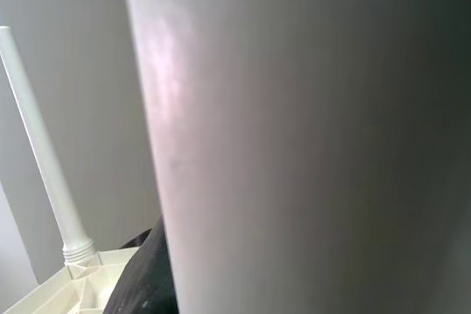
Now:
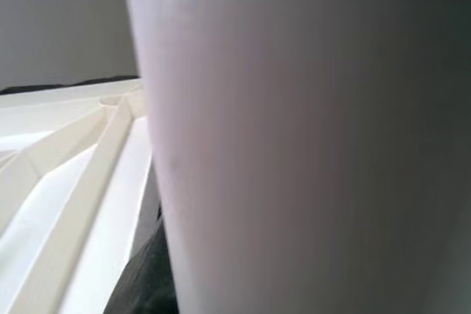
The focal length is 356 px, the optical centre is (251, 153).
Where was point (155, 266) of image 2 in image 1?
on the gripper
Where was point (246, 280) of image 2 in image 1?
out of view
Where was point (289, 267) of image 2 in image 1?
out of view
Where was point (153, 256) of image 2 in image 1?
on the gripper
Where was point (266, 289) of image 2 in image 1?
out of view
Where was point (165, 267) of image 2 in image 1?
on the gripper
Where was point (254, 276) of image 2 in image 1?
out of view
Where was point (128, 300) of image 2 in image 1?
on the gripper
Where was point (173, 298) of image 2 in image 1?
on the gripper
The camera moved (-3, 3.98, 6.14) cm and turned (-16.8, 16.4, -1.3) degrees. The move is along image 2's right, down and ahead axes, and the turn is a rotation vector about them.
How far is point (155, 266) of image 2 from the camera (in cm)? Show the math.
In image 1: it moves with the camera, so can't triangulate
Depth by eye ≈ 6.5 cm
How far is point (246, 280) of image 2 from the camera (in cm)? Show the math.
In image 1: out of view, so can't triangulate
Depth by eye ≈ 5.9 cm
